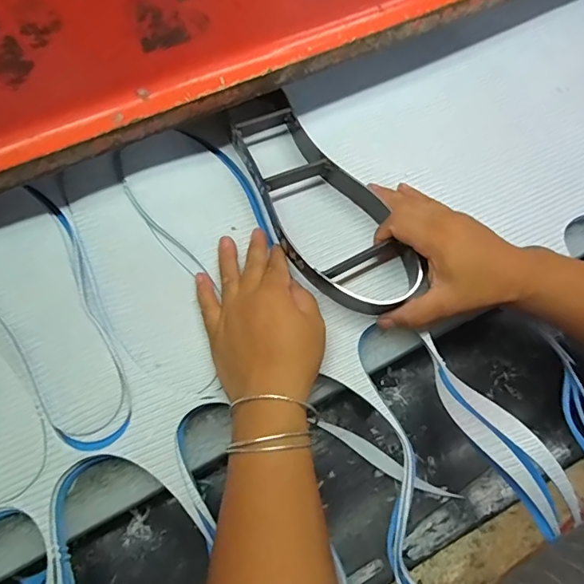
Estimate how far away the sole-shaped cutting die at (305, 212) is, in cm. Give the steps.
Edge pixels: (251, 116), (392, 309)
True size ≈ 21.4 cm
Size in pixels = √((392 − 251)² + (309 − 116)²) = 239 px
Focal length ≈ 470 px
Depth = focal length × true size / size in pixels = 470 × 21.4 / 239 = 42.1 cm
